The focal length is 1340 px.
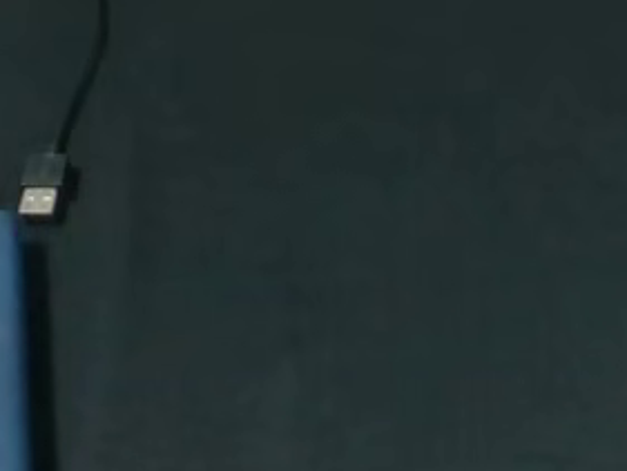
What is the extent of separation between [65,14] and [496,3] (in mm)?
173

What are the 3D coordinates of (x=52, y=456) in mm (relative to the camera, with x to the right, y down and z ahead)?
(-76, 65, 401)

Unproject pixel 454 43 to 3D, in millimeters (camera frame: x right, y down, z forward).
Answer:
(55, -75, 522)

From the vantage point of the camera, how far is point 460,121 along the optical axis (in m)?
0.493

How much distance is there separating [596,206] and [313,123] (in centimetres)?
10.8

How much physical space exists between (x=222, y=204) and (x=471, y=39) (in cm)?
12.8

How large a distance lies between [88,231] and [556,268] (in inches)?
6.25

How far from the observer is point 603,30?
52.4 centimetres

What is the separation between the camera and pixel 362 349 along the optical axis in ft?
1.389

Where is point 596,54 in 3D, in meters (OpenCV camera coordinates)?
(0.109, -0.070, 0.515)

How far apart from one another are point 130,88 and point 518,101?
0.481 ft

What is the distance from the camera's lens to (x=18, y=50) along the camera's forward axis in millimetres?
530

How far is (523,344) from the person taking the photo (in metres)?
0.421

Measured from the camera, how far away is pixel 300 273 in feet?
1.462

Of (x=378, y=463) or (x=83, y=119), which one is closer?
(x=378, y=463)

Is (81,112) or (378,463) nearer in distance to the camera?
(378,463)

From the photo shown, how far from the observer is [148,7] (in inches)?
21.47

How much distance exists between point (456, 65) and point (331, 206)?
0.290ft

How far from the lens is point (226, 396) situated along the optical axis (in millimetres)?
413

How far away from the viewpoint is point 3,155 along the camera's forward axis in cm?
49.0
